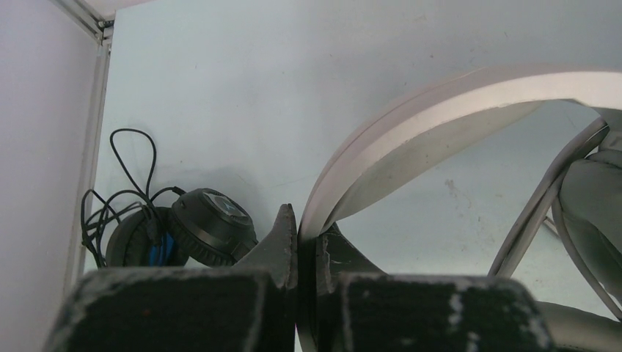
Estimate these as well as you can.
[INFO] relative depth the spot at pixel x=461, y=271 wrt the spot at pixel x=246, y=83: -13.2 centimeters
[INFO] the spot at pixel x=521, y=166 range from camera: 37.6 centimeters
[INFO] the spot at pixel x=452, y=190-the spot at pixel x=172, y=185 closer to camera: the spot at pixel x=452, y=190
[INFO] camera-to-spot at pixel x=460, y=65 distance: 43.2 centimeters
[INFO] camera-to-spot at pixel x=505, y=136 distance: 39.1 centimeters
